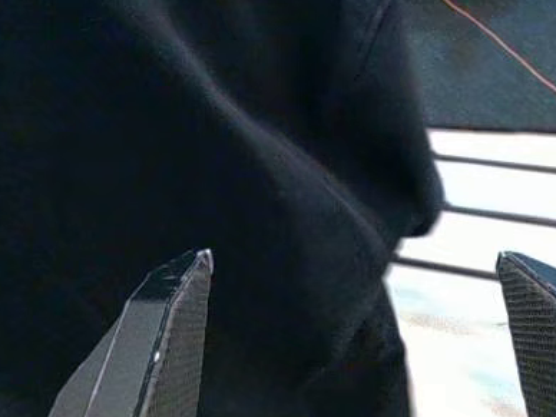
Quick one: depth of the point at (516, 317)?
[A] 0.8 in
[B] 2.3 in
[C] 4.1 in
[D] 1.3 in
C
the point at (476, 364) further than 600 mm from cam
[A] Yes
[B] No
A
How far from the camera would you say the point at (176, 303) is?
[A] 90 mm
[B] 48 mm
A
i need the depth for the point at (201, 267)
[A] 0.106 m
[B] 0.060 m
A
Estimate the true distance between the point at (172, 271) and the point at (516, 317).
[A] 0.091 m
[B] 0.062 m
B
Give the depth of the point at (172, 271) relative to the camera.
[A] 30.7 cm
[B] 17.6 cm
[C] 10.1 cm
C
